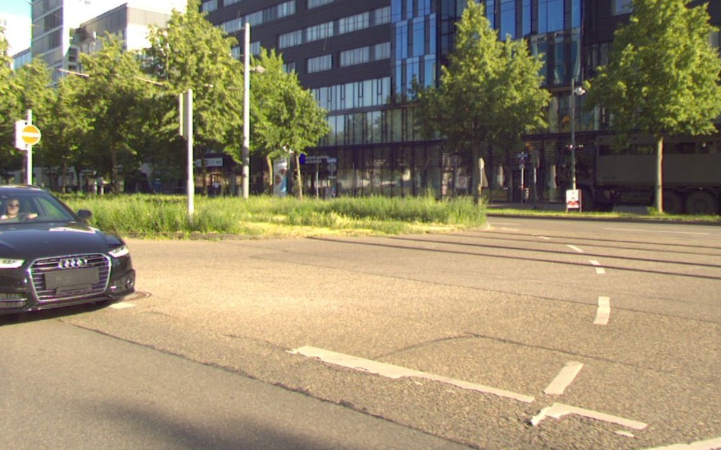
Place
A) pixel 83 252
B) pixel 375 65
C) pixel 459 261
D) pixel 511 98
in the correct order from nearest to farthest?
pixel 83 252 → pixel 459 261 → pixel 511 98 → pixel 375 65

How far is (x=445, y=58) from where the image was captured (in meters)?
36.4

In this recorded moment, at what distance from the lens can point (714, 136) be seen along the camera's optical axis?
29.2 meters

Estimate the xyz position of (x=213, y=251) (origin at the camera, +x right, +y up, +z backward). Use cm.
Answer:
(-312, -53, -1446)

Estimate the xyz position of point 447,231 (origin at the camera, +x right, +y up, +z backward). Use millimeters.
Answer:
(2448, -159, -18943)

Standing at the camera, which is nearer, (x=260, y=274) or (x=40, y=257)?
(x=40, y=257)

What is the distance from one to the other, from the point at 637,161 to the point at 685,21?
22.8ft

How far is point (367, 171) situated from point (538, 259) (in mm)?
51697

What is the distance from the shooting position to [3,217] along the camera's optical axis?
9.03 m

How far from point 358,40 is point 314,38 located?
772cm

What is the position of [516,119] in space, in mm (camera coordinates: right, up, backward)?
(8017, 5266, -34000)

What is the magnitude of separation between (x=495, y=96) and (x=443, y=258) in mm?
23166

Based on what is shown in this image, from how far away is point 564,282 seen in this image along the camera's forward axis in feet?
31.0

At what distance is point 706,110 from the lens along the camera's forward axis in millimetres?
27091

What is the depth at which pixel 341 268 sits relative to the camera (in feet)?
37.3

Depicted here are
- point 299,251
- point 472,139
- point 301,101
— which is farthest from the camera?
point 472,139

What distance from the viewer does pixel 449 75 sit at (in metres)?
35.2

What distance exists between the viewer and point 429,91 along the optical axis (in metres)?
35.5

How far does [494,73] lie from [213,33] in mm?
15132

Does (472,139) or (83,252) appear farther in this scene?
(472,139)

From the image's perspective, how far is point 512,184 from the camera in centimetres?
5004

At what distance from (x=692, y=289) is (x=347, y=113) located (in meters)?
57.5
